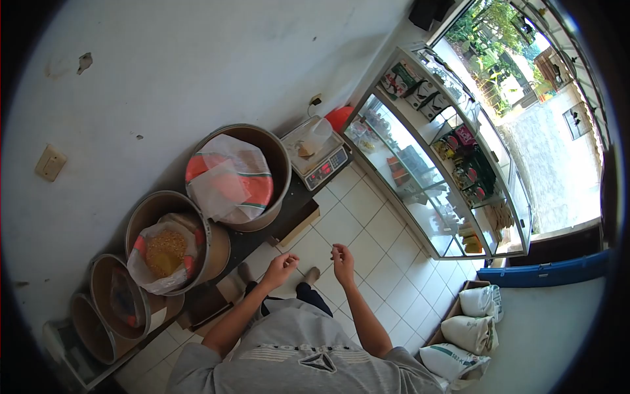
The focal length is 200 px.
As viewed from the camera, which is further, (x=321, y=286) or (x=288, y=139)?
(x=321, y=286)

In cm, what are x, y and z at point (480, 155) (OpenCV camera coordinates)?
(100.9, -24.6, 85.6)

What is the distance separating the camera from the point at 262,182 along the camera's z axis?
65.3 centimetres

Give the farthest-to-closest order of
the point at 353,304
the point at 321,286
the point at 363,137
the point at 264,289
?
the point at 363,137 → the point at 321,286 → the point at 353,304 → the point at 264,289

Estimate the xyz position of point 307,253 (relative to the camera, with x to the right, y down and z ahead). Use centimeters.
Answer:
(-2.0, 44.6, 156.3)

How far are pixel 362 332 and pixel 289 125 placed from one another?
1.049 meters

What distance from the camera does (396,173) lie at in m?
1.523

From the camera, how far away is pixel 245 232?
1.028m

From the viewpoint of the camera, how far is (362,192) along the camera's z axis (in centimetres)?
169.3

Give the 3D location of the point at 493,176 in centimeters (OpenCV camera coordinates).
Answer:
(112.0, -12.5, 83.8)

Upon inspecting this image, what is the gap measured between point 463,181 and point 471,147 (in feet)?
0.701

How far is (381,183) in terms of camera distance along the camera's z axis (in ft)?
5.162

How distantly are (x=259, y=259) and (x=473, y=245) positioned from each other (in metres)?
1.656

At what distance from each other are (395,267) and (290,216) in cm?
102.9

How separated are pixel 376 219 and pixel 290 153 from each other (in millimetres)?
923

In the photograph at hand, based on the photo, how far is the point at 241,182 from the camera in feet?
1.994

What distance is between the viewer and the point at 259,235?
1.112 meters

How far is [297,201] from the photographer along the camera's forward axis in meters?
1.179

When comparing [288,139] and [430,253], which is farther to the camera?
[430,253]

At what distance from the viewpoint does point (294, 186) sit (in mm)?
1110

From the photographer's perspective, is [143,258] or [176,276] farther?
[143,258]

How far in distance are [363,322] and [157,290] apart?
0.633 m

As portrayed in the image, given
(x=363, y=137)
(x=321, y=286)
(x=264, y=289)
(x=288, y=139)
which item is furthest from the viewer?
(x=363, y=137)
